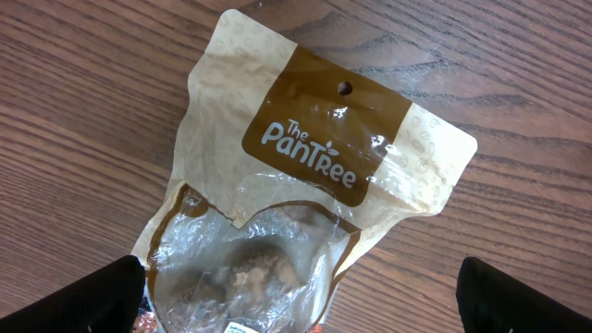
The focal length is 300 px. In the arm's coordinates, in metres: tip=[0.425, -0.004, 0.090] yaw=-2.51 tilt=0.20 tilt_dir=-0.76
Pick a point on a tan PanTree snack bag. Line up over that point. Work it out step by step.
Tan PanTree snack bag: pixel (315, 160)
Going straight down, the gripper lands at: (299, 198)
Gap right in the image ≈ 0.009 m
Gap up in the image ≈ 0.021 m
Image right, in the arm's axes = (cos(yaw), sin(yaw)) = (cos(-2.51), sin(-2.51)) = (-0.807, -0.590)
Image up, in the arm's axes = (-sin(yaw), cos(yaw)) = (0.590, -0.807)
Move = gap right × image right + gap up × image up = 0.009 × (-0.807, -0.590) + 0.021 × (0.590, -0.807) = (0.005, -0.022) m
Target = tip + move = (0.425, -0.004) + (0.005, -0.022) = (0.430, -0.026) m
Length of the move = √(0.005² + (-0.022)²) = 0.023 m
Already lined up (within 0.02 m)? 0.023 ≥ 0.02, so no
